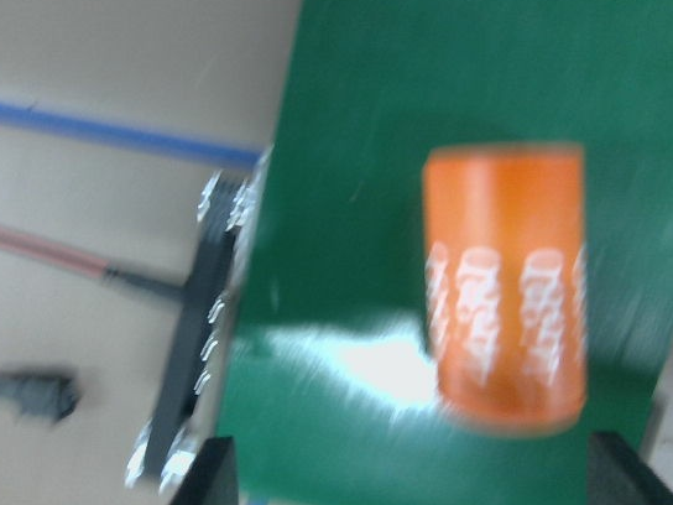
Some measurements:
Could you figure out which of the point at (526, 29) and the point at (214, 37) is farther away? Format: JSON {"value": "point at (214, 37)"}
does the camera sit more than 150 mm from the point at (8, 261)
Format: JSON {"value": true}
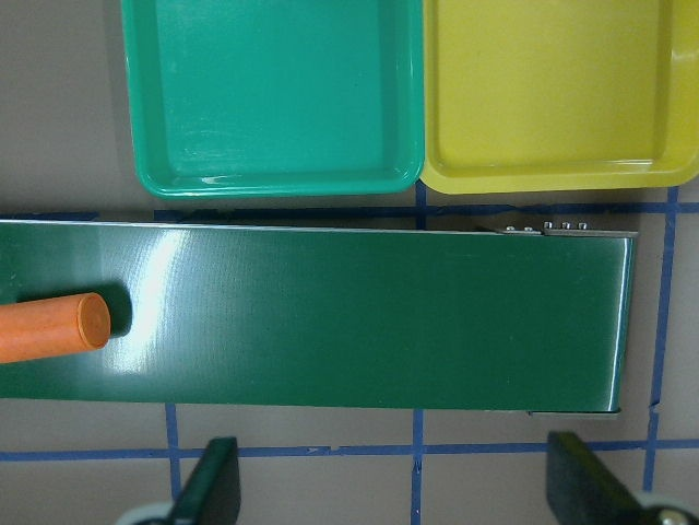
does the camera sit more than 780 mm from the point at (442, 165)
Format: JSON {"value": false}
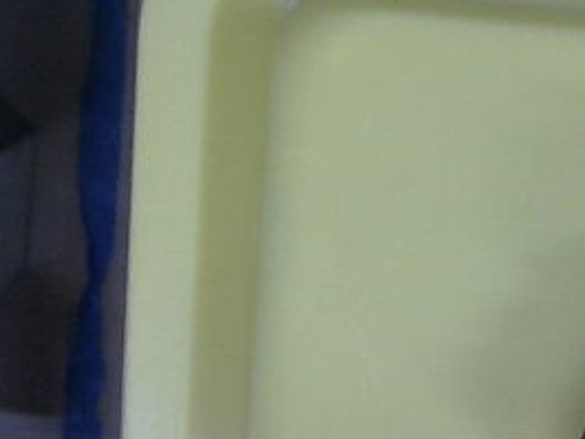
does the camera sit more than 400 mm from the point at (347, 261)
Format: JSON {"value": false}
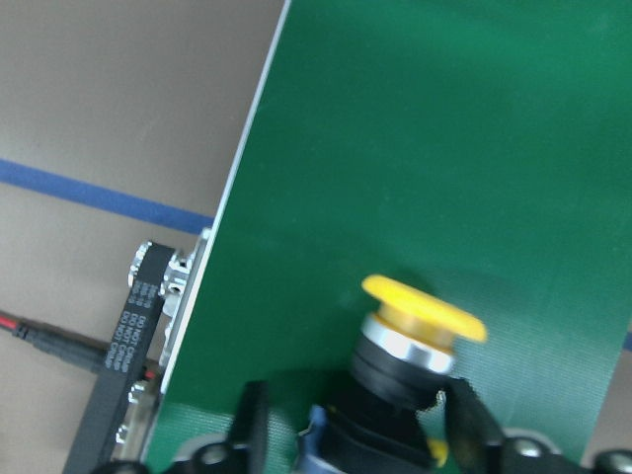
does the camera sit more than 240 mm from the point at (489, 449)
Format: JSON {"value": false}
